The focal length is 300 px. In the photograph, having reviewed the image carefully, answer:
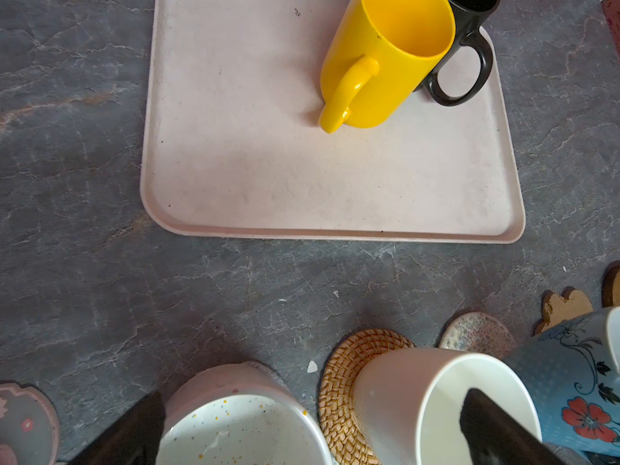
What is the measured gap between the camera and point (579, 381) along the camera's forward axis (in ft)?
0.620

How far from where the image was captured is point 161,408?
93 mm

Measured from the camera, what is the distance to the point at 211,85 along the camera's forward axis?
0.268 m

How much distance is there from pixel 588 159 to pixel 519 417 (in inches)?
16.04

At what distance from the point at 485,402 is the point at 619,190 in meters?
0.520

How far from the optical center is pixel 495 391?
18.1 centimetres

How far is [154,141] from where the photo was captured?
0.792ft

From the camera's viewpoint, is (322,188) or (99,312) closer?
(99,312)

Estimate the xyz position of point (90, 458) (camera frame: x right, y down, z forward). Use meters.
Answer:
(-0.050, 0.048, 0.068)

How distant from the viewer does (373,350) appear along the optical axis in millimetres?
256

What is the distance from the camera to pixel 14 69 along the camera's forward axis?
0.228 m

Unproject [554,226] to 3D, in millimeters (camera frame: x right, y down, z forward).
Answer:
(299, -6, 365)

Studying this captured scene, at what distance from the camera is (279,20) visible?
0.306 m

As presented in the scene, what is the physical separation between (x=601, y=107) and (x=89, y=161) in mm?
659

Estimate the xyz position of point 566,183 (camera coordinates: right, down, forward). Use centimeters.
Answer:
(33.3, -6.0, 38.9)

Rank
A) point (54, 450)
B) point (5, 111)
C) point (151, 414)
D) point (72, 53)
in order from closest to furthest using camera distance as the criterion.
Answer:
point (151, 414) → point (54, 450) → point (5, 111) → point (72, 53)

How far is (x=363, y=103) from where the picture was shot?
0.261 m

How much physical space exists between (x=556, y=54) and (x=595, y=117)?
0.343 feet

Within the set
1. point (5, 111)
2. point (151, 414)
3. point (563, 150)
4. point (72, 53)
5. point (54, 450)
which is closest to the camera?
point (151, 414)

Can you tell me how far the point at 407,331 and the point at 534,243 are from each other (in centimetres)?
20.1

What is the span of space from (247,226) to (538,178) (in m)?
0.365

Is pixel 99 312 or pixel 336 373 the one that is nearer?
pixel 99 312
